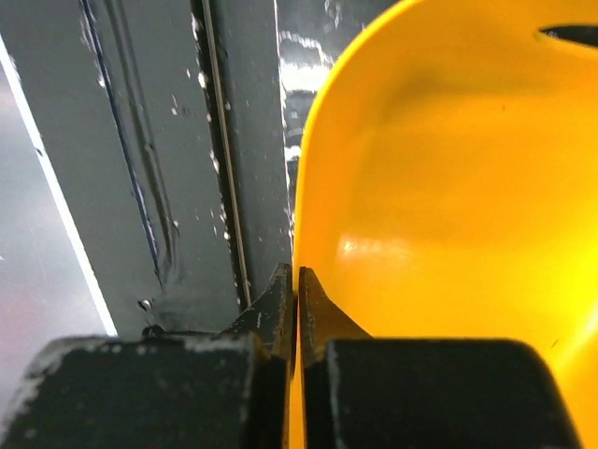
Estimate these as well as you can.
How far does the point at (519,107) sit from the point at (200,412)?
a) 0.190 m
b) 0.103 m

a

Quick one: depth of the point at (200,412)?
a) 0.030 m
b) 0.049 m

a

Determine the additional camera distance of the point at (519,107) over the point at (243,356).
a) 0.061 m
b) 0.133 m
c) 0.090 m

b

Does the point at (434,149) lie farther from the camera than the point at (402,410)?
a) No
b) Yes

b

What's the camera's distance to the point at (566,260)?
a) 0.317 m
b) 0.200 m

b

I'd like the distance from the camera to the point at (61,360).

0.033 m

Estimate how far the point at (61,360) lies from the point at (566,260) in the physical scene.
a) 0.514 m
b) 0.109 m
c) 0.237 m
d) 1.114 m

c

